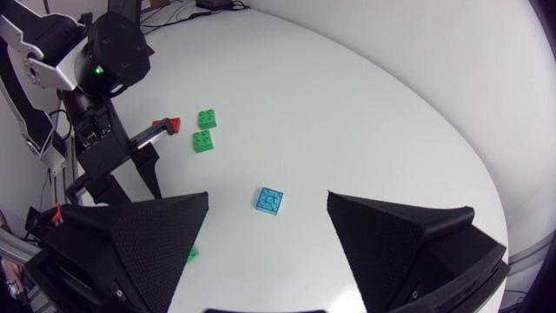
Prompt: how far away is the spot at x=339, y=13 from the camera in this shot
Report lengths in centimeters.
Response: 53.5 cm

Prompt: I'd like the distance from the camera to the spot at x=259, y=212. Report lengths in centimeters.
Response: 28.0 cm

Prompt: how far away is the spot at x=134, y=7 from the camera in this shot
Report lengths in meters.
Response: 0.543 m

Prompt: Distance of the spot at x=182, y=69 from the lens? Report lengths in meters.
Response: 0.487 m

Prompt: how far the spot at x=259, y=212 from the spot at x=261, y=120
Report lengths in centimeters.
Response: 17.8 cm

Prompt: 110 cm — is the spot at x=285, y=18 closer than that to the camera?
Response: yes

